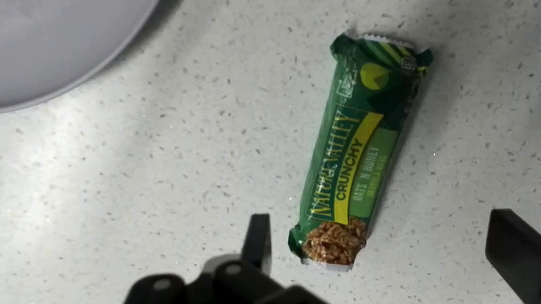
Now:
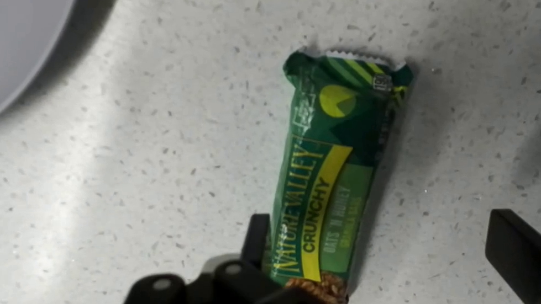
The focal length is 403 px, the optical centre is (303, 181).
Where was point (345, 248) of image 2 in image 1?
[370, 197]
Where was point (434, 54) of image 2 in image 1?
[450, 41]
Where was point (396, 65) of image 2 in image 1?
[420, 49]
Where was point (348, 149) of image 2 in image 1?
[380, 116]
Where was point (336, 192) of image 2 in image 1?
[367, 151]
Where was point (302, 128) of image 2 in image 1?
[344, 97]
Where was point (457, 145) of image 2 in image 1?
[462, 117]
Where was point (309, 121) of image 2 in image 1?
[351, 92]
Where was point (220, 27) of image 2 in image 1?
[277, 10]
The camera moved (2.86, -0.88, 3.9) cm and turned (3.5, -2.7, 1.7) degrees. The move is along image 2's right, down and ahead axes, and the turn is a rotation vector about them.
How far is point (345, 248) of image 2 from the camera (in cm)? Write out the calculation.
Same point in image 1: (370, 197)
Lens distortion: small
Corrected for the turn = (370, 197) rotated by (-3.5, 2.7, -1.7) degrees = (391, 220)
Parallax in x = 391 - 345 = 46 px
Pixels from centre = 391 - 303 = 88 px
Depth = (focal length * move right - pixels from centre * move ahead) / parallax = (403 * 2.86 - 88 * 3.9) / 46 = (1152.58 - 343.2) / 46 = 809.38 / 46 = 17.6 cm
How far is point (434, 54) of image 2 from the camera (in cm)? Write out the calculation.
Same point in image 1: (450, 41)
Lens distortion: small
Corrected for the turn = (450, 41) rotated by (-3.5, 2.7, -1.7) degrees = (465, 61)
Parallax in x = 465 - 434 = 31 px
Pixels from centre = 465 - 303 = 162 px
Depth = (focal length * move right - pixels from centre * move ahead) / parallax = (403 * 2.86 - 162 * 3.9) / 31 = (1152.58 - 631.8) / 31 = 520.78 / 31 = 16.8 cm
